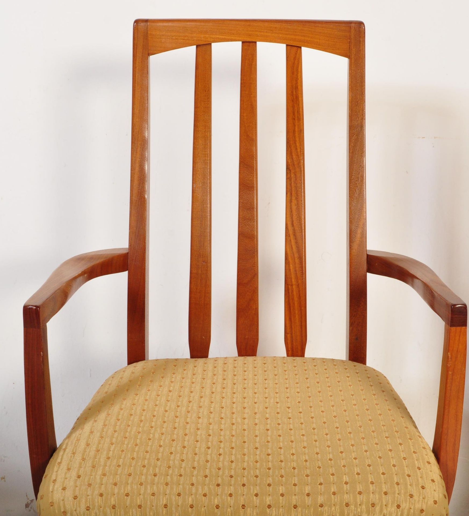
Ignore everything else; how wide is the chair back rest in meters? Approximately 0.38 meters
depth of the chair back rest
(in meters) Approximately 1.37 meters
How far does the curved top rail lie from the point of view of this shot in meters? Approximately 1.36 meters
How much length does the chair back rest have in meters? Approximately 0.56 meters
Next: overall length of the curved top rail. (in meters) Approximately 0.37 meters
